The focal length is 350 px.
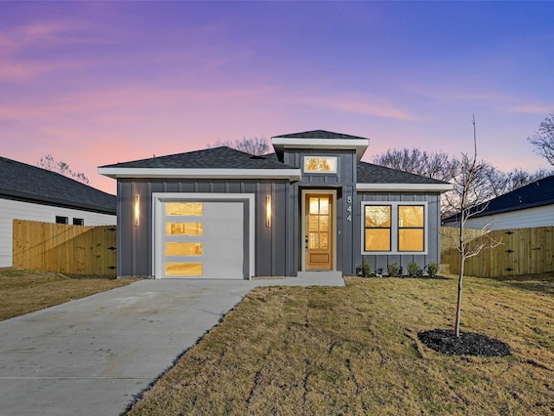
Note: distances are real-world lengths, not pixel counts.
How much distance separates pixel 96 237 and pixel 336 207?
8.04 m

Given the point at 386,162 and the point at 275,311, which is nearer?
the point at 275,311

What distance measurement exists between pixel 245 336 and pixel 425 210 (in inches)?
343

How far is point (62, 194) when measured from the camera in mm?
15320

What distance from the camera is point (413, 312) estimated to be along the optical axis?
5.97 metres

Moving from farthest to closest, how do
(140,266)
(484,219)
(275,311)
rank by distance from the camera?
(484,219), (140,266), (275,311)

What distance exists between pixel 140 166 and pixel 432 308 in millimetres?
7782

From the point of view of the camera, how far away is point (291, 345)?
417 cm

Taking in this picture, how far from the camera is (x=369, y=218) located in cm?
1131

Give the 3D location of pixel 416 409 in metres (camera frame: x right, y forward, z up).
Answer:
(1.04, 2.63, -1.50)

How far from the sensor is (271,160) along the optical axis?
1028 centimetres

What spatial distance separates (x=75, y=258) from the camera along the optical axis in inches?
467

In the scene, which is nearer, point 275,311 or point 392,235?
point 275,311

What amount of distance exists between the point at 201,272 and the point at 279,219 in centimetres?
256

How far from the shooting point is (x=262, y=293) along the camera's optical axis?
755 cm

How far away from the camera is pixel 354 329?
4.84 meters

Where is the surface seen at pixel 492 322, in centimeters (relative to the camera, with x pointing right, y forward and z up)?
(328, 539, -175)

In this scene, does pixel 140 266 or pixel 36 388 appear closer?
pixel 36 388

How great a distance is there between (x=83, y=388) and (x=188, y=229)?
6552 mm

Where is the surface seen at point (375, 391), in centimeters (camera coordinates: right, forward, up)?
(82, 293, -152)

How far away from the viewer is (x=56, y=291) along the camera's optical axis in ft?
26.4

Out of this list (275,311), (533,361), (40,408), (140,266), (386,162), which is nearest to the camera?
(40,408)

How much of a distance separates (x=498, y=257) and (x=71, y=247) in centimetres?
1497
